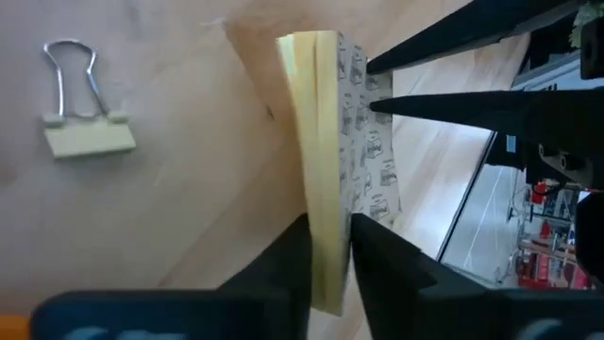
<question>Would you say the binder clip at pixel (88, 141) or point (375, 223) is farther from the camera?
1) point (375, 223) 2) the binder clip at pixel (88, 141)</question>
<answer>1</answer>
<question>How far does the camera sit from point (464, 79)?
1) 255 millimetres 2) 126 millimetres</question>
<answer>1</answer>
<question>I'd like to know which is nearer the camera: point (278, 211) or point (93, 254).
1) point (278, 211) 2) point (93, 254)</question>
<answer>2</answer>
